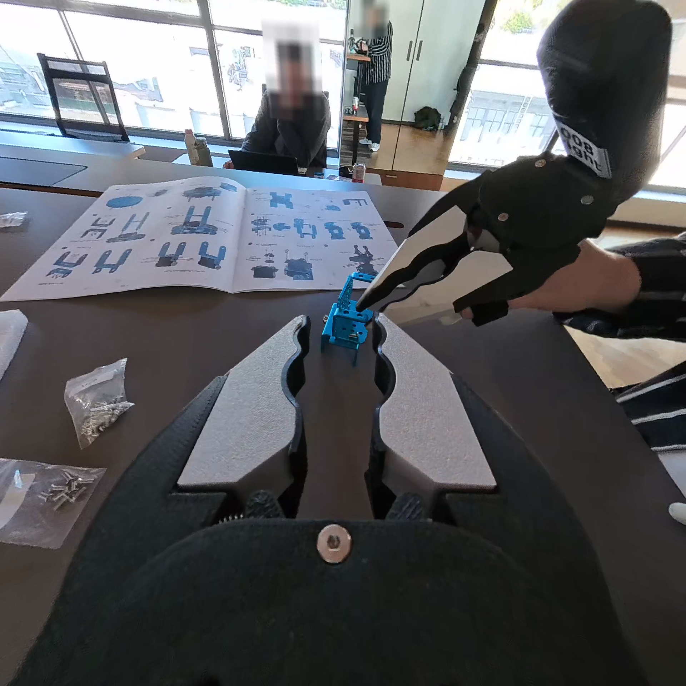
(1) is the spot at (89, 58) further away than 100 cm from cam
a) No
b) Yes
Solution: b
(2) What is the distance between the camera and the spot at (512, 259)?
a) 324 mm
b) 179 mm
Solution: b
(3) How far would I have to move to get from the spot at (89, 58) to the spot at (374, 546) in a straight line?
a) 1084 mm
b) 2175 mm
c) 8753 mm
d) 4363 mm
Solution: d
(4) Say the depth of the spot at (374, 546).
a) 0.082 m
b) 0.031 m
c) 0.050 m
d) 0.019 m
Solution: c
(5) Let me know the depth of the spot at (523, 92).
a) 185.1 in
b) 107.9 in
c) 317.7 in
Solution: b
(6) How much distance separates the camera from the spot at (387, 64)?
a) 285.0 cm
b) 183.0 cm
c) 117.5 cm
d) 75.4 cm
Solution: a
